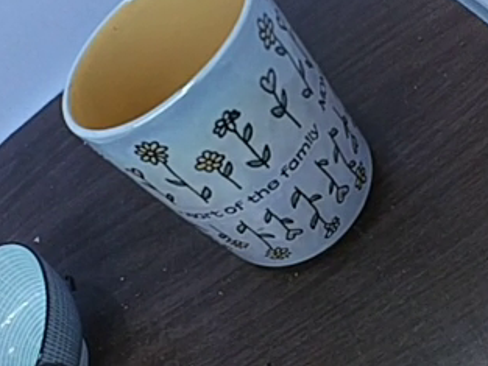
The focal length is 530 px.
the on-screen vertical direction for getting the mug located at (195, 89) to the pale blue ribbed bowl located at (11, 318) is down
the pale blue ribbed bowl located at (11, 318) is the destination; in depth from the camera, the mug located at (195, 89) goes farther
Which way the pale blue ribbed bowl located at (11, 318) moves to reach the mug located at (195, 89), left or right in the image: right.
